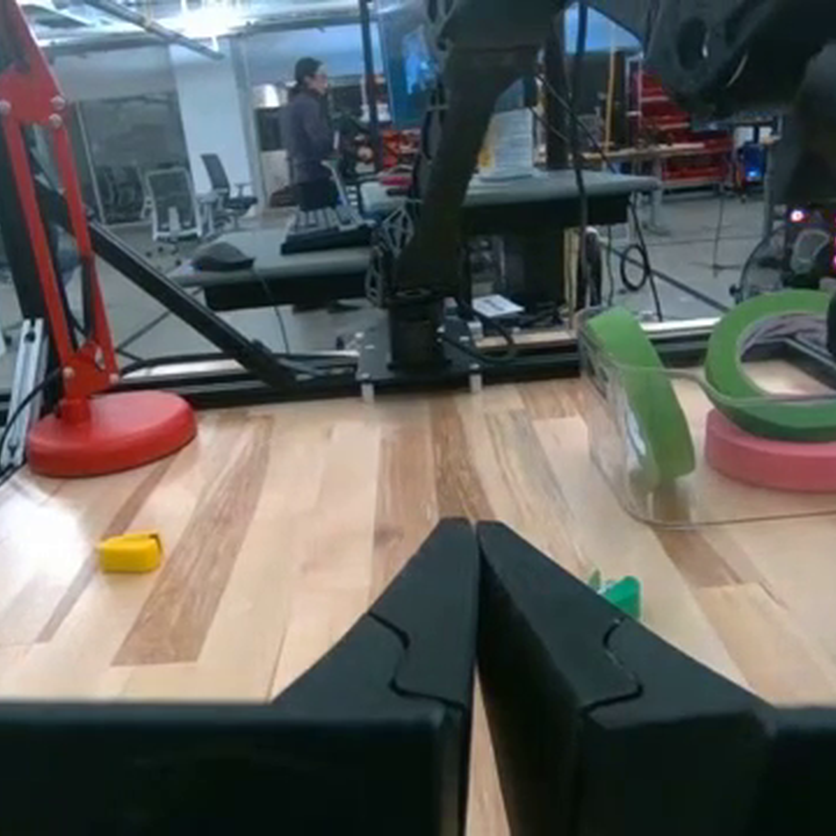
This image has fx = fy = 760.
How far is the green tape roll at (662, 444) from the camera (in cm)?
48.0
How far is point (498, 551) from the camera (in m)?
0.091
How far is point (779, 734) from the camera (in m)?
0.035
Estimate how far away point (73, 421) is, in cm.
67.4
